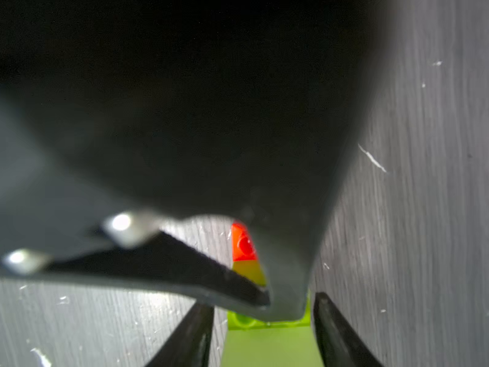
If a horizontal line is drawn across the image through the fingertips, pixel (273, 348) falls below it.
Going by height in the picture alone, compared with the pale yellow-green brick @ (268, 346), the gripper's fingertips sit higher.
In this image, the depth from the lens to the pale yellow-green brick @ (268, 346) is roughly 6.8 cm.
